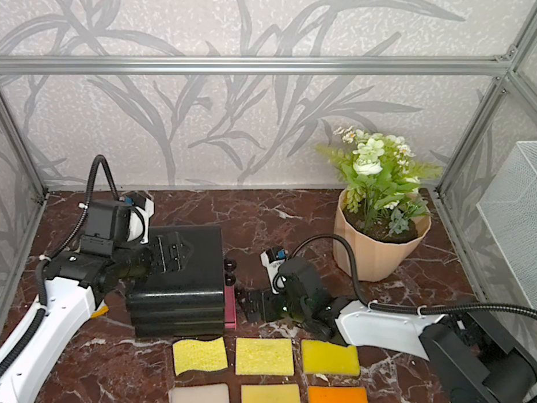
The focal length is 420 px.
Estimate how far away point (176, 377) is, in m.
0.882
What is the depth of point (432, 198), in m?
1.224
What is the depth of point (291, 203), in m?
1.201
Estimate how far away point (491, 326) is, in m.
0.508
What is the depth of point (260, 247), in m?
1.101
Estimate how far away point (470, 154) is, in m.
1.137
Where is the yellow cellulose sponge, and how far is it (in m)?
(253, 356), 0.901 m
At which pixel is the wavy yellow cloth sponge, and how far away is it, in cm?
(189, 354), 89.4 cm
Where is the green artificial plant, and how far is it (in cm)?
(373, 168), 85.2 cm
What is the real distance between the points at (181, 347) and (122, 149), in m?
0.573
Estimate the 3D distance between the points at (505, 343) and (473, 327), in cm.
4.0
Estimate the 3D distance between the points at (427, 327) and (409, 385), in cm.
43.0
